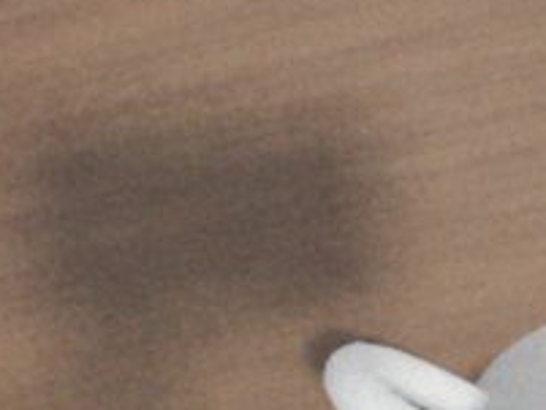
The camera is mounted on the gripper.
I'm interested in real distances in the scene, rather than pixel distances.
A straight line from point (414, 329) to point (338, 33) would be 75 millimetres long.
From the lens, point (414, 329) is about 270 millimetres away.
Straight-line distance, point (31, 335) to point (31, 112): 56 millimetres.
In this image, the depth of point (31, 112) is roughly 280 millimetres.
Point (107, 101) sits 278 millimetres from the camera.
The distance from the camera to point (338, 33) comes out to 270 millimetres.
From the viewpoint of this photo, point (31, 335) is 282 millimetres away.
